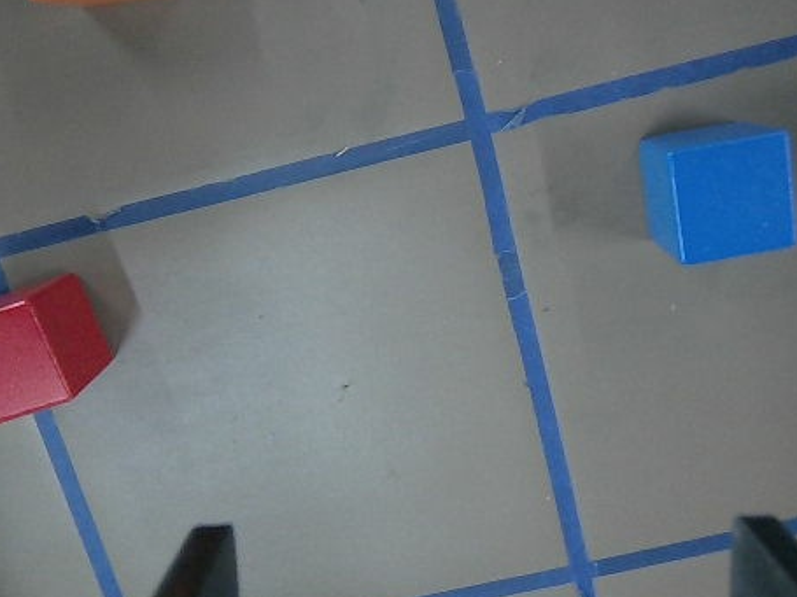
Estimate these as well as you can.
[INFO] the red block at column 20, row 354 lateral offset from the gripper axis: Left by 0.19 m.
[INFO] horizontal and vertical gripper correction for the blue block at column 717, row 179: Right by 0.11 m, up by 0.07 m.
